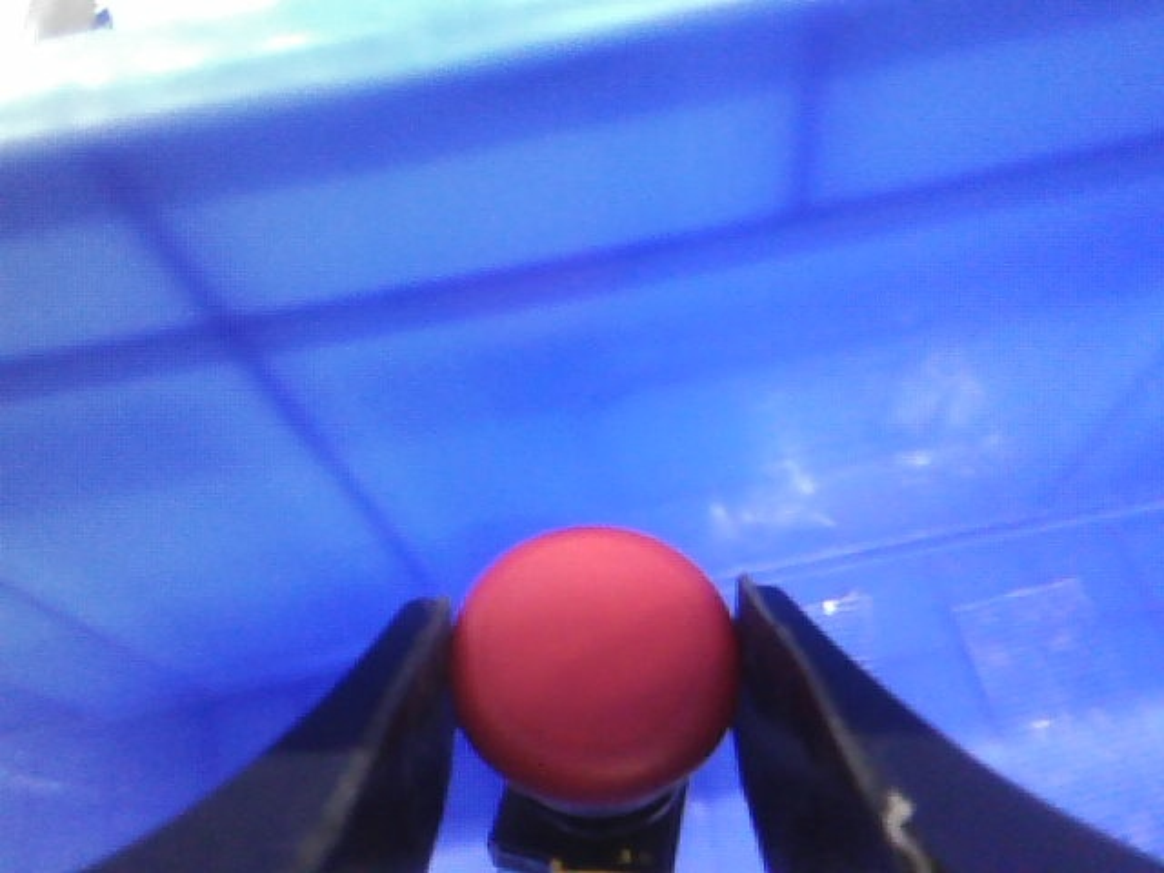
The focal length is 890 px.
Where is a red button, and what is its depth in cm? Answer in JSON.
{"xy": [595, 655], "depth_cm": 10.0}
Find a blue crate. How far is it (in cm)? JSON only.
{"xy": [386, 291], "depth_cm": 10.7}
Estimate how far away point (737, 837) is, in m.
0.19
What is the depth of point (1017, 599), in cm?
21.4
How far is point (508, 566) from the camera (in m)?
0.11
